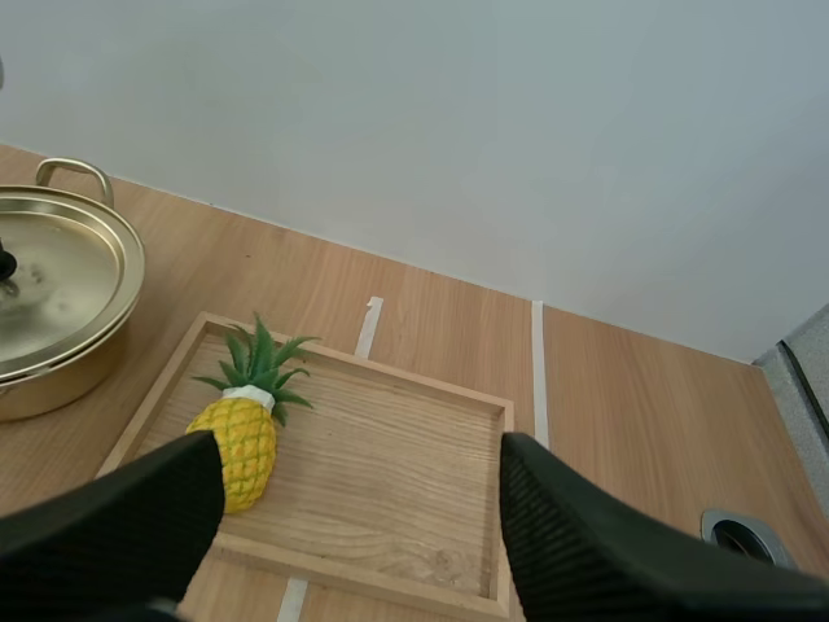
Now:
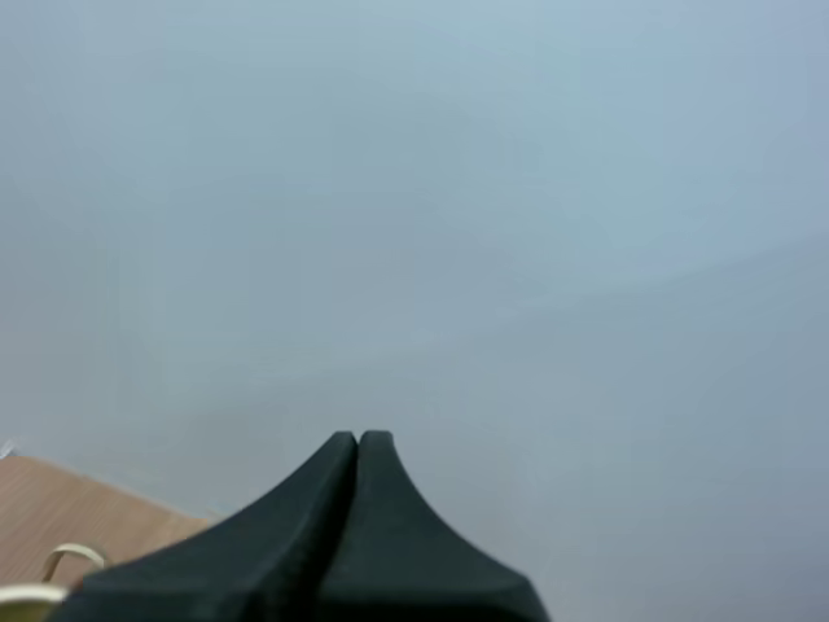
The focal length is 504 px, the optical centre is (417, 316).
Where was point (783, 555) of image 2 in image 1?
[728, 146]
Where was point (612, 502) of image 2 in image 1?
[592, 104]
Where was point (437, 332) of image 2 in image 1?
out of view
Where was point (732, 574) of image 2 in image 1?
[683, 177]
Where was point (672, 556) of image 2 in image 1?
[636, 164]
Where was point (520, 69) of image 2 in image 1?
out of view
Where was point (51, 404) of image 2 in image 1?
out of view
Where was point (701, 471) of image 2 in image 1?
[679, 52]
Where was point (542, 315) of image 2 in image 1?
out of view
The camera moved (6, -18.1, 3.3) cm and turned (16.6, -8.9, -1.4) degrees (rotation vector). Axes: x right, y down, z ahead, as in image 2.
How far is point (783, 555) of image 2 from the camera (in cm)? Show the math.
Match in image 1: (728, 146)
Lens distortion: small
Corrected for the turn = (728, 146) rotated by (-16.6, 8.9, 1.4) degrees = (830, 297)
Disparity in y = 297 - 555 = -258 px
Pixels from centre = 297 - 316 = -19 px
Depth = (focal length × move down - pixels from centre × move ahead) / disparity = (504 × (-18.1) - (-19) × 3.3) / (-258) = (-9122.4 - (-62.7)) / (-258) = -9059.7 / (-258) = 35.1 cm
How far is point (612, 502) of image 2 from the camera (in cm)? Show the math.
Match in image 1: (592, 104)
Lens distortion: small
Corrected for the turn = (592, 104) rotated by (-16.6, 8.9, 1.4) degrees = (672, 258)
Disparity in y = 258 - 502 = -244 px
Pixels from centre = 258 - 316 = -58 px
Depth = (focal length × move down - pixels from centre × move ahead) / disparity = (504 × (-18.1) - (-58) × 3.3) / (-244) = (-9122.4 - (-191.4)) / (-244) = -8931 / (-244) = 36.6 cm
